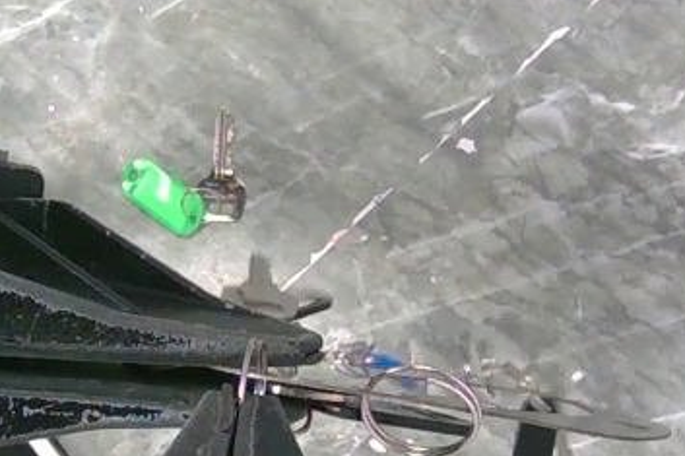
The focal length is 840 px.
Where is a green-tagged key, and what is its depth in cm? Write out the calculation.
Pixel: (156, 189)
Opposite edges: (126, 169), (201, 225)
Size in the image = sqrt((201 - 126)^2 + (225 - 169)^2) = 94 px
Real size ≈ 4.8 cm
Distance from the camera = focal length * real size / size in the image = 840 * 4.8 / 94 = 42.9 cm
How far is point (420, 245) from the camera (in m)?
0.38
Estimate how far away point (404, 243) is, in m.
0.38
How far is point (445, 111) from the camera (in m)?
0.37
